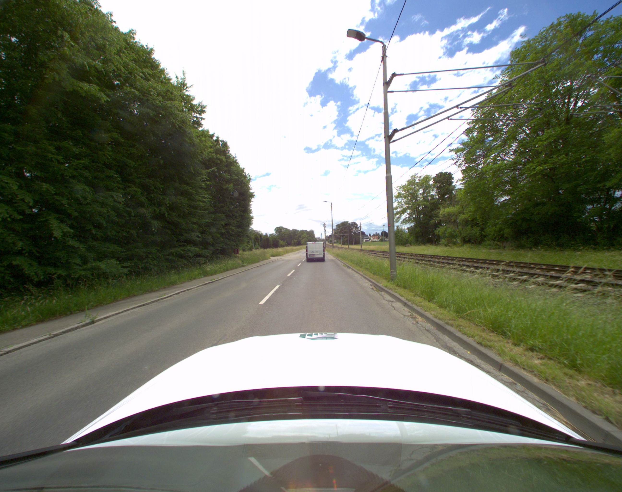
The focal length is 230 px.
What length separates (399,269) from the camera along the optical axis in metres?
8.38

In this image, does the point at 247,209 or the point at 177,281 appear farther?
the point at 247,209

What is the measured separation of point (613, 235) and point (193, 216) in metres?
30.2

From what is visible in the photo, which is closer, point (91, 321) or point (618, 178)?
point (91, 321)

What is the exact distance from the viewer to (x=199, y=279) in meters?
13.2

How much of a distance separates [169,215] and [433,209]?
1939 inches

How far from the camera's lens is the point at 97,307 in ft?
24.4

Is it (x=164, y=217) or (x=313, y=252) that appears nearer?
(x=164, y=217)

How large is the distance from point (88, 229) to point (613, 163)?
27709mm

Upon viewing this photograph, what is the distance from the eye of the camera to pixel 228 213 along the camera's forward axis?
75.9ft

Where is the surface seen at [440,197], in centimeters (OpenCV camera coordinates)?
(2470, -916, 4589)

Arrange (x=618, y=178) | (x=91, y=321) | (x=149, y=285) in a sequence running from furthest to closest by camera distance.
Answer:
(x=618, y=178) → (x=149, y=285) → (x=91, y=321)

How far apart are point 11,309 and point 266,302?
6.77m

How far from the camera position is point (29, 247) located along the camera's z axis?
283 inches

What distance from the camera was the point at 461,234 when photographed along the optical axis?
34.0 m

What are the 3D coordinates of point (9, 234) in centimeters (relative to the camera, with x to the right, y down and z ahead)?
(-869, -28, 662)

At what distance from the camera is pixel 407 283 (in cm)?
745

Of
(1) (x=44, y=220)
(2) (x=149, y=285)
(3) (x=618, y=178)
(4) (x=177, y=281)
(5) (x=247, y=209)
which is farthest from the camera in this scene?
(5) (x=247, y=209)

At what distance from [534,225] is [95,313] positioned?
3392cm

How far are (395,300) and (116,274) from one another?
35.5 feet

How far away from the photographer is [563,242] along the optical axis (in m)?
19.7

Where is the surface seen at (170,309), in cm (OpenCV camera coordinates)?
(-404, 178, 652)

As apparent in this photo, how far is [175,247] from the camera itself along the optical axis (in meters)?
16.2
